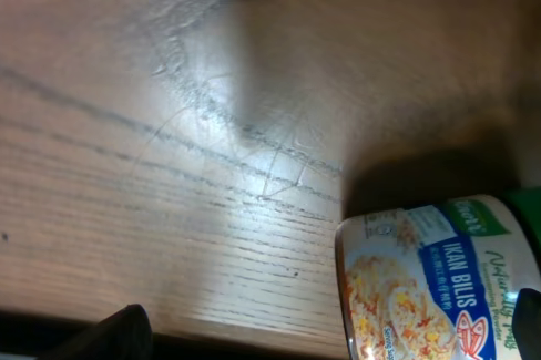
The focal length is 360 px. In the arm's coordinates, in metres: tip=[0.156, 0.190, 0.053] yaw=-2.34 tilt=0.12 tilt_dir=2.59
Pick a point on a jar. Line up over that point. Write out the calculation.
Jar: pixel (438, 261)
Going straight down, the gripper lands at: (319, 196)
Error right in the picture ≈ 0.036 m
Error up in the picture ≈ 0.004 m
Picture right, in the arm's axes = (cos(yaw), sin(yaw)) = (cos(-2.34), sin(-2.34)) = (-0.696, -0.718)
Picture up, in the arm's axes = (-sin(yaw), cos(yaw)) = (0.718, -0.696)
Move = error right * picture right + error up * picture up = 0.036 * (-0.696, -0.718) + 0.004 * (0.718, -0.696) = (-0.022, -0.029) m
Target = tip + move = (0.156, 0.190) + (-0.022, -0.029) = (0.134, 0.161) m
Length of the move = sqrt((-0.022)^2 + (-0.029)^2) = 0.036 m
Lined up already (within 0.02 m)? 0.036 >= 0.02, so no
